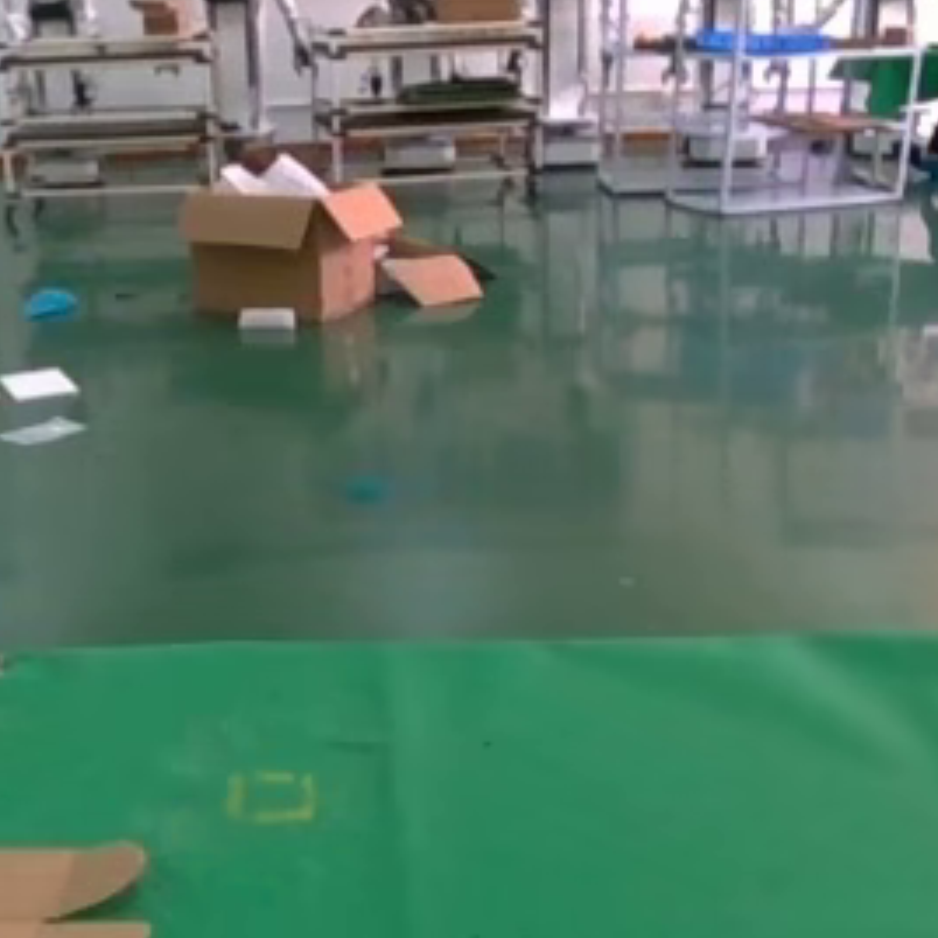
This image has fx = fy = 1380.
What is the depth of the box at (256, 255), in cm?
445.1
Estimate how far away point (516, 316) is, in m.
4.696
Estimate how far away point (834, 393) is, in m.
3.905
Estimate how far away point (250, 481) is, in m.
3.361
